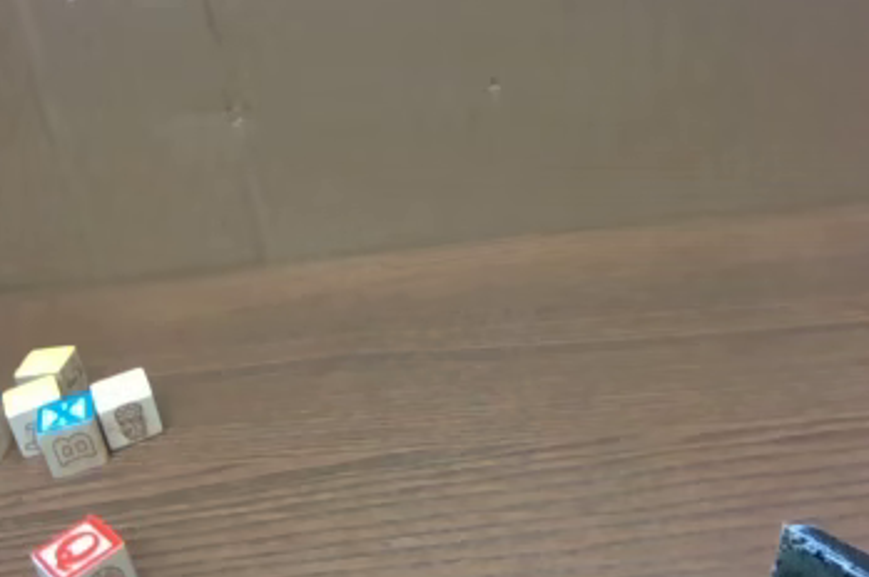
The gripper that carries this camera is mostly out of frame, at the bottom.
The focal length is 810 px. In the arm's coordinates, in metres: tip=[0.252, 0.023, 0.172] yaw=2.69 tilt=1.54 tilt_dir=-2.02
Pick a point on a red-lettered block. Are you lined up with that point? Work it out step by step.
Red-lettered block: at (85, 560)
Where the gripper would land if lowered vertically: below the picture
Gap right in the picture ≈ -0.145 m
Gap up in the picture ≈ 0.176 m
Picture right, in the arm's axes = (cos(yaw), sin(yaw)) = (cos(2.69), sin(2.69)) = (-0.900, 0.436)
Picture up, in the arm's axes = (-sin(yaw), cos(yaw)) = (-0.436, -0.900)
Move = gap right * picture right + gap up * picture up = -0.145 * (-0.900, 0.436) + 0.176 * (-0.436, -0.900) = (0.054, -0.222) m
New position = tip + move = (0.252, 0.023) + (0.054, -0.222) = (0.306, -0.199) m
Distance to move = sqrt(0.054^2 + (-0.222)^2) = 0.228 m
Lined up (within 0.02 m)? 0.228 >= 0.02, so no
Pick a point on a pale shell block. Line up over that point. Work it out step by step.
Pale shell block: at (123, 396)
Where the gripper would land if lowered vertically: below the picture
Gap right in the picture ≈ -0.167 m
Gap up in the picture ≈ 0.300 m
Picture right, in the arm's axes = (cos(yaw), sin(yaw)) = (cos(2.69), sin(2.69)) = (-0.900, 0.436)
Picture up, in the arm's axes = (-sin(yaw), cos(yaw)) = (-0.436, -0.900)
Move = gap right * picture right + gap up * picture up = -0.167 * (-0.900, 0.436) + 0.300 * (-0.436, -0.900) = (0.020, -0.343) m
New position = tip + move = (0.252, 0.023) + (0.020, -0.343) = (0.272, -0.320) m
Distance to move = sqrt(0.020^2 + (-0.343)^2) = 0.344 m
Lined up already (within 0.02 m)? 0.344 >= 0.02, so no
